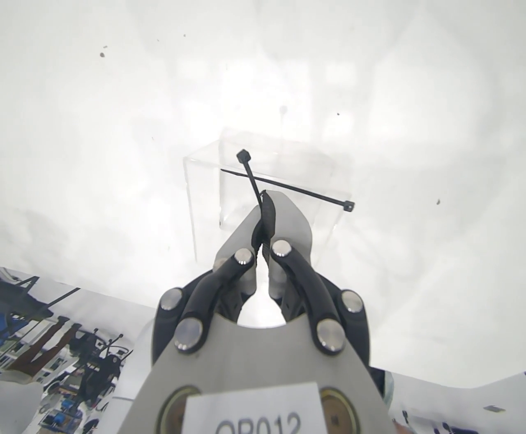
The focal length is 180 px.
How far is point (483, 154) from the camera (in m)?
0.11
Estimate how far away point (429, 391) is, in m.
1.65
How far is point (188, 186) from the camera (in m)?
0.17
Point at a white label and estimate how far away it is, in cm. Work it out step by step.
Location: (282, 409)
Endpoints: (185, 408), (321, 408)
Size in the image = 321 − 185 = 136 px
Physical size ≈ 3.3 cm
Depth = focal length × physical size ÷ size in the image = 180 × 3.3 ÷ 136 = 4.4 cm
